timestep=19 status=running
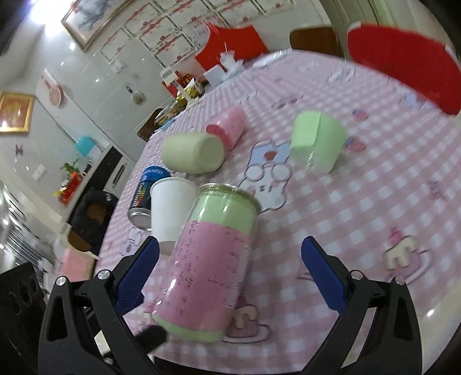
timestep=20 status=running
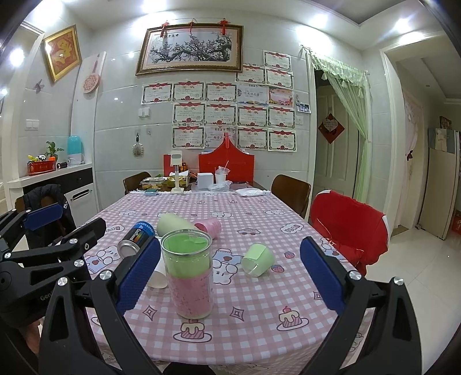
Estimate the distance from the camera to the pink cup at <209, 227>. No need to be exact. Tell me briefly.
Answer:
It's about 18 inches away.
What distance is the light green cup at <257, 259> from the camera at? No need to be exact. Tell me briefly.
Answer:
13 inches, roughly.
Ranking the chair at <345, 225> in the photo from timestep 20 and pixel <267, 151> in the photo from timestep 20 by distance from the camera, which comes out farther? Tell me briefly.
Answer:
Looks like pixel <267, 151> in the photo from timestep 20.
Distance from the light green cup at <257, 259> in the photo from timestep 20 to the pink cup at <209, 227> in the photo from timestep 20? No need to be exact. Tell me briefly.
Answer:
Somewhere around 7 inches.
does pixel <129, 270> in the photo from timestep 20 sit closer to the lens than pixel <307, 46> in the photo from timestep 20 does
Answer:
yes
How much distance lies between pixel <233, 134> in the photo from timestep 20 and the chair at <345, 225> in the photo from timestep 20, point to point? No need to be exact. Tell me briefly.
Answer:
About 45 inches apart.
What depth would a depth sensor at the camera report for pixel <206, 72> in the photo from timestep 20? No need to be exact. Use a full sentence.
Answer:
Pixel <206, 72> in the photo from timestep 20 sits about 52 inches away.
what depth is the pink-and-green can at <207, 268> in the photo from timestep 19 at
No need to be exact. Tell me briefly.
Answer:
Estimated at 5 inches.
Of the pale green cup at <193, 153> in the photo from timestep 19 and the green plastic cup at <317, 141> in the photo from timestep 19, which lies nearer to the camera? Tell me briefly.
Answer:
The green plastic cup, it seems.
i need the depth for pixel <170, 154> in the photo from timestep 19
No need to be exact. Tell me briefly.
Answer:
Somewhere near 12 inches.
